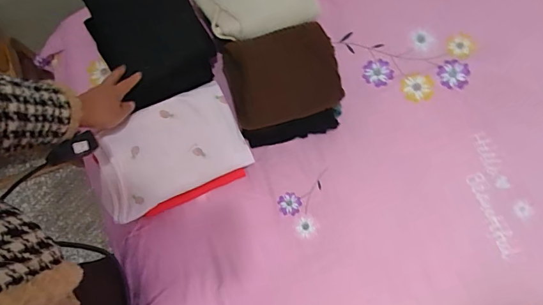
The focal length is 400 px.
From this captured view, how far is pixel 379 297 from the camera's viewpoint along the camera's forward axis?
721 millimetres

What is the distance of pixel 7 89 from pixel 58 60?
51.7 centimetres

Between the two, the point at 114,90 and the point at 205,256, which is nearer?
the point at 114,90

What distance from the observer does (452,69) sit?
0.841 metres

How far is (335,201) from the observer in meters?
0.778

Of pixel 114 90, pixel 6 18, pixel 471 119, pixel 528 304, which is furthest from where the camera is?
pixel 6 18

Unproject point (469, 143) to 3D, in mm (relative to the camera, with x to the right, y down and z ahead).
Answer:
(397, -17, 798)

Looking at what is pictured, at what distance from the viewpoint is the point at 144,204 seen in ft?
2.303

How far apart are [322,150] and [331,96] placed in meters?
0.129

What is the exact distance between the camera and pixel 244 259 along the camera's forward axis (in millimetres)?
750

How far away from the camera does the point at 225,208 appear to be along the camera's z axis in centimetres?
77.3

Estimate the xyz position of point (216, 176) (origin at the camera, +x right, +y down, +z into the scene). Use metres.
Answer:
(-0.100, 0.044, 0.730)

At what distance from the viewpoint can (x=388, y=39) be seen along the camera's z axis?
0.841 m

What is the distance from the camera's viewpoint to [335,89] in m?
0.716

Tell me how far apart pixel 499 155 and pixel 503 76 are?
175 mm

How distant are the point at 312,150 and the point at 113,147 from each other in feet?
1.235

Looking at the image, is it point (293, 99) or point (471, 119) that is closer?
point (293, 99)

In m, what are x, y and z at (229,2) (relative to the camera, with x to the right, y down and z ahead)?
(-0.083, -0.299, 0.792)

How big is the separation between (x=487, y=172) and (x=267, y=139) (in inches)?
17.16

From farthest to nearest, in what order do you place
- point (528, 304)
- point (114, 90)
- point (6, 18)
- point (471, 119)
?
point (6, 18) → point (471, 119) → point (528, 304) → point (114, 90)

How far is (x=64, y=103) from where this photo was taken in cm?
52.3

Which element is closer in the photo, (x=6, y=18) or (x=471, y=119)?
(x=471, y=119)

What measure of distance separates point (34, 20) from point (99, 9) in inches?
20.47
